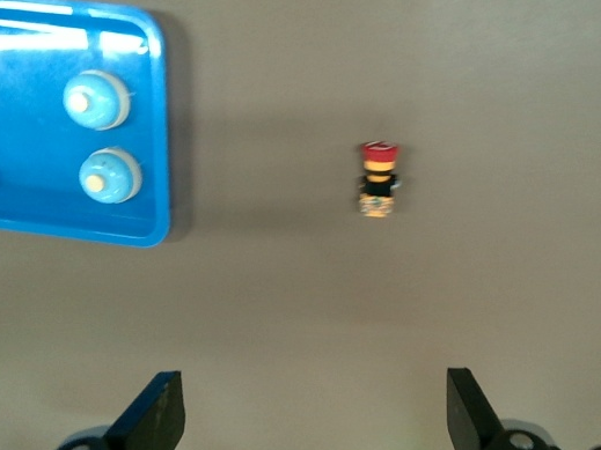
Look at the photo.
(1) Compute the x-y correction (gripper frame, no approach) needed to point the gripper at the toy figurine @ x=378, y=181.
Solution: 2.0 inches right, 2.3 inches up
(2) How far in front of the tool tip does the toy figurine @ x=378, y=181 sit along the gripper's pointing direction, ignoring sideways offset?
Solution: 12.7 inches
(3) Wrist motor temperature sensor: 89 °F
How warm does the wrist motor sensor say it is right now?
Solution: The wrist motor temperature sensor reads 89 °F.
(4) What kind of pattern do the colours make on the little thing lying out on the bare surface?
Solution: Its colours form bands across it, including red, yellow and black.
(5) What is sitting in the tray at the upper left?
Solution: Two rounded light-blue objects with pale tips are sitting in the tray.
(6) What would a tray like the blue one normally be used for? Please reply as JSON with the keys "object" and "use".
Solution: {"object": "blue tray", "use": "holding or carrying small items"}
